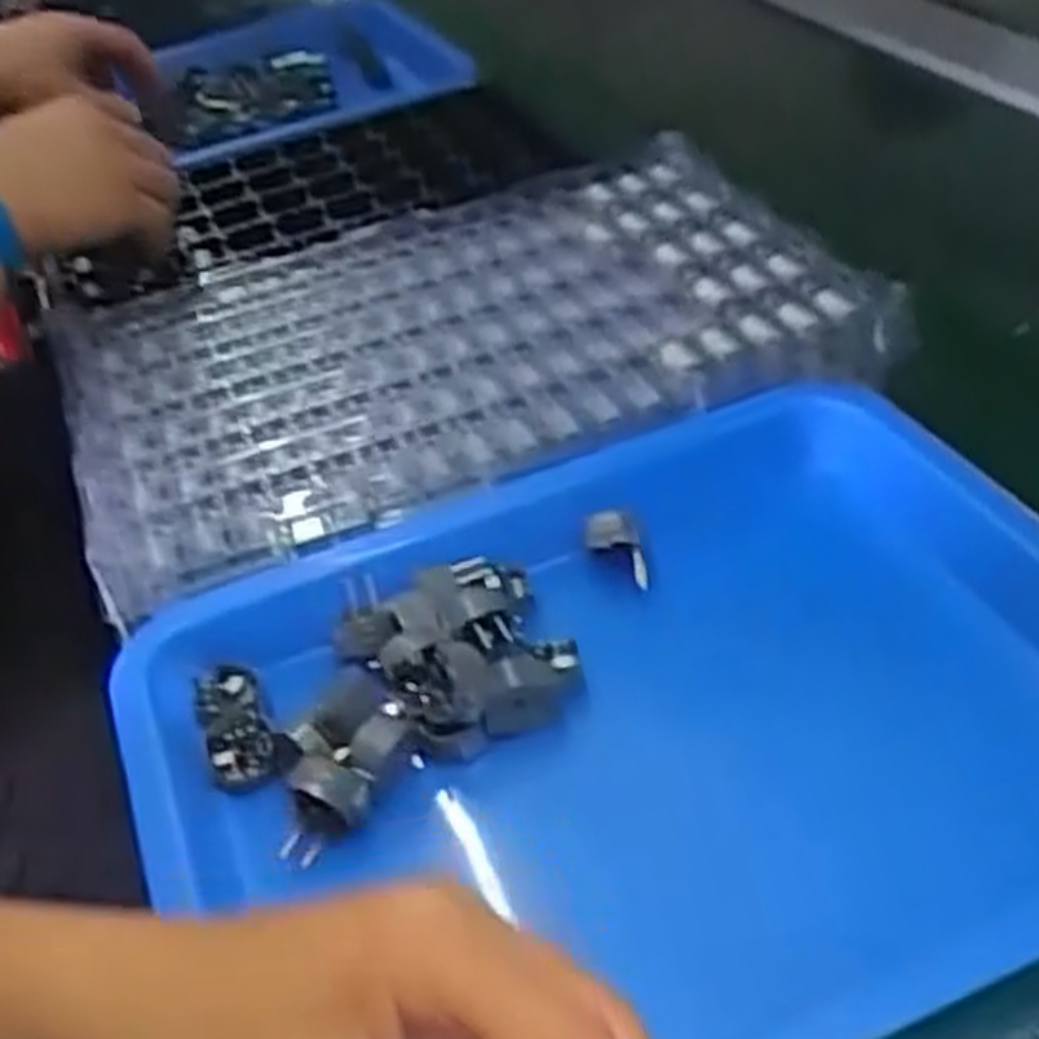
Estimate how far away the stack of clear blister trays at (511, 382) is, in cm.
60.2
